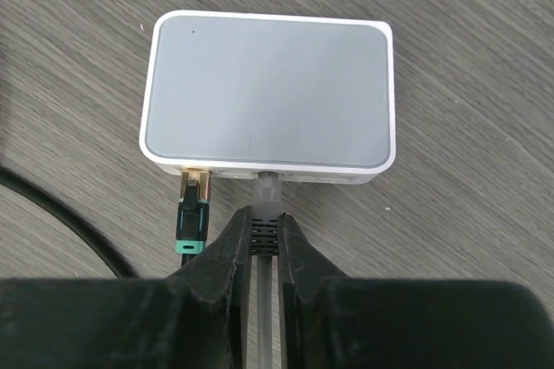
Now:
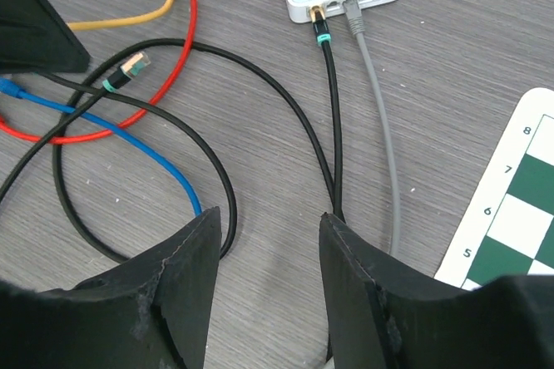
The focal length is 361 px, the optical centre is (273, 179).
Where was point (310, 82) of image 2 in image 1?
hidden
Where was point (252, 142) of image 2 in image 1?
hidden
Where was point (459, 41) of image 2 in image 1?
[433, 254]
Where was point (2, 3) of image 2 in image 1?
out of view
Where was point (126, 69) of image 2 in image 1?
out of view
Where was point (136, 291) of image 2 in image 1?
on the gripper
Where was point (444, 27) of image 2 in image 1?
[419, 225]
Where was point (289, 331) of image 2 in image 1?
out of view
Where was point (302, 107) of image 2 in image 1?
hidden
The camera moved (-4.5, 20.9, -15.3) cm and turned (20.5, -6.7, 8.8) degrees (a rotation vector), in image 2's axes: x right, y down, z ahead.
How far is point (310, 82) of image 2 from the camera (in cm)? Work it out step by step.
Same point in image 1: hidden, so can't triangulate
Depth ≈ 31.8 cm
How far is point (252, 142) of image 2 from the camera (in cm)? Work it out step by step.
Same point in image 1: hidden, so can't triangulate
Depth ≈ 31.2 cm
